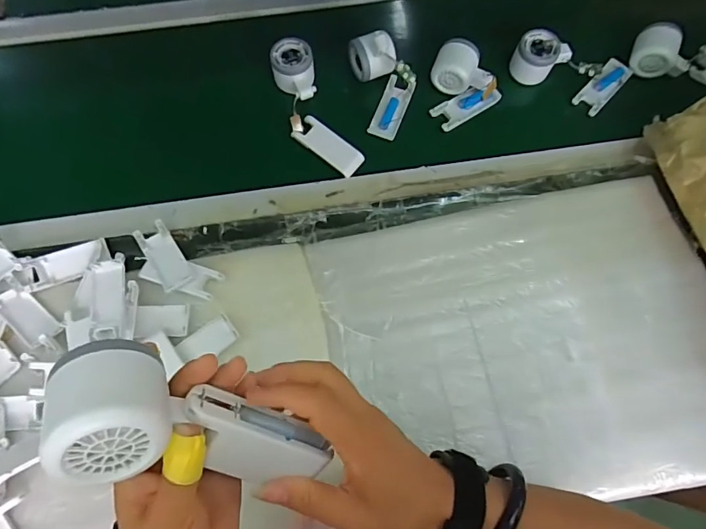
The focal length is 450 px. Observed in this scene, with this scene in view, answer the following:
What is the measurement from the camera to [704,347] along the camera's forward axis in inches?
21.94

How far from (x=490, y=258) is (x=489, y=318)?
0.254 ft

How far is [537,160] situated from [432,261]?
8.43 inches

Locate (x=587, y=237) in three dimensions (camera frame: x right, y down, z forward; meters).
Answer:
(0.303, -0.034, 0.580)

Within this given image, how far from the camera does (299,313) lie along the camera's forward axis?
55.8 cm

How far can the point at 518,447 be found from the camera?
20.59 inches

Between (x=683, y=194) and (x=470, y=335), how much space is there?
0.33 metres

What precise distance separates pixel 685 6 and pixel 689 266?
443 mm

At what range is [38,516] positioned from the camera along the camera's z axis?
493mm

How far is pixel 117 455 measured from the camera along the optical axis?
0.23 m

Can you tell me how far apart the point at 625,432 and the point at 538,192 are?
0.32 metres

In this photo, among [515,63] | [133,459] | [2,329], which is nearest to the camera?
[133,459]

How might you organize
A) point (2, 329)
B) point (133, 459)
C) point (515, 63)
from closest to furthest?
point (133, 459) < point (2, 329) < point (515, 63)

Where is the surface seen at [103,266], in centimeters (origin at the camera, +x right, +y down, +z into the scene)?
(-30.2, 0.3, 54.4)

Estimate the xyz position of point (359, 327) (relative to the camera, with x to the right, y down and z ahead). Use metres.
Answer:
(0.008, 0.079, 0.561)

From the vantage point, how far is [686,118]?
0.55m

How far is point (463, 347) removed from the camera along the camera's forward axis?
56.6 centimetres

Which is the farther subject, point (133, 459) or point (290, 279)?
point (290, 279)

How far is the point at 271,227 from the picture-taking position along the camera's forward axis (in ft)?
1.96

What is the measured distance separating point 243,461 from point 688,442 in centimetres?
53.3

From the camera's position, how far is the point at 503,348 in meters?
0.56

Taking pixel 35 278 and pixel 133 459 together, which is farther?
pixel 35 278

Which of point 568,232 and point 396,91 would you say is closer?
point 568,232
